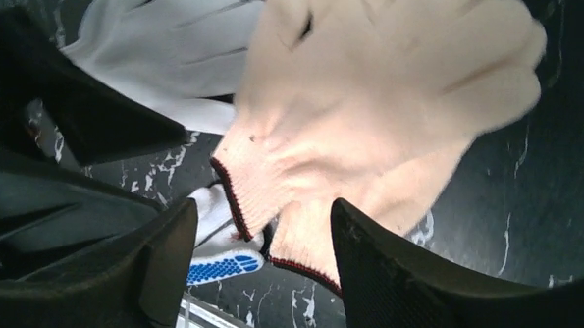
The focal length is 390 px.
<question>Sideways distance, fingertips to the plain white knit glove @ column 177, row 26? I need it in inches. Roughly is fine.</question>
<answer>About 3 inches to the left.</answer>
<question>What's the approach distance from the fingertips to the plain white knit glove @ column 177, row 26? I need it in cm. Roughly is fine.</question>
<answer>About 18 centimetres, forward only.</answer>
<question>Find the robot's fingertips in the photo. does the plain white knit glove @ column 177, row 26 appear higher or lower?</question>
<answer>The plain white knit glove @ column 177, row 26 is higher in the photo.</answer>
